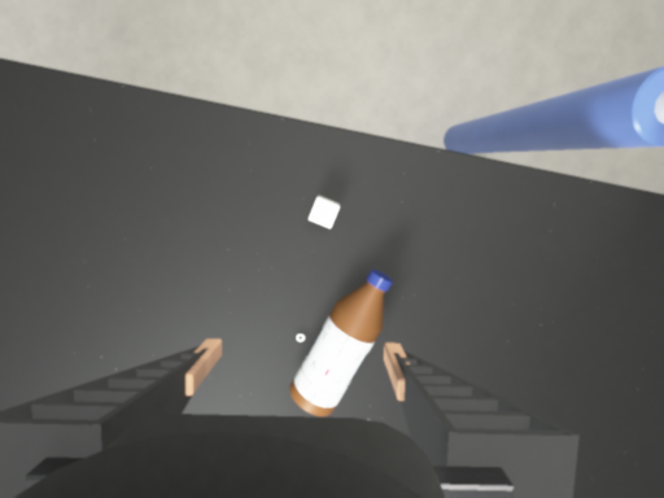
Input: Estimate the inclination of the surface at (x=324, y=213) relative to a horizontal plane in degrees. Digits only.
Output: 0
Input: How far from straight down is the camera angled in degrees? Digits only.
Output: 14
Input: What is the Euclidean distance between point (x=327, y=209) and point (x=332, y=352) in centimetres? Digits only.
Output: 17.2
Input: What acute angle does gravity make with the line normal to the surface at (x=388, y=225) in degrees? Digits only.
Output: 0
